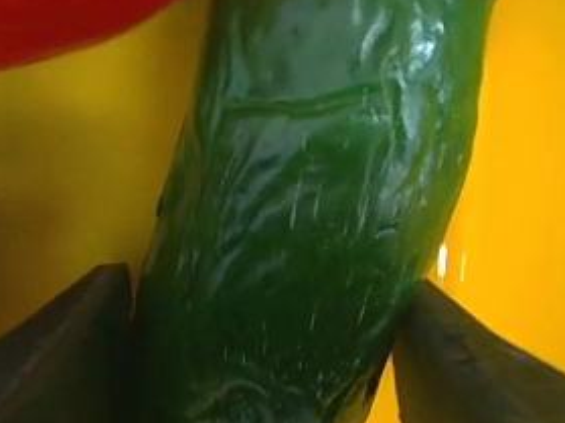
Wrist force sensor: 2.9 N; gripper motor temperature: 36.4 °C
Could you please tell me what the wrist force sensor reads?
2.9 N

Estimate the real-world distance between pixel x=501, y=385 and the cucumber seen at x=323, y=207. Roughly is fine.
0.03 m.

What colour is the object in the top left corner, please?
Red

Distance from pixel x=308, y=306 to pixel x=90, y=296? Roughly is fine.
0.04 m.

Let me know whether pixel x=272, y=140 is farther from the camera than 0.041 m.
Yes.

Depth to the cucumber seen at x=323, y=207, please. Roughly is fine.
0.10 m.

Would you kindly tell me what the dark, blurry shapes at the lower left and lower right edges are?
They appear to be the fingers of the gripper.

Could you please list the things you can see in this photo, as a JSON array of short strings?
["long shiny vegetable-like object", "smooth rounded object at the top left", "bright surface", "two dark gripper fingers"]

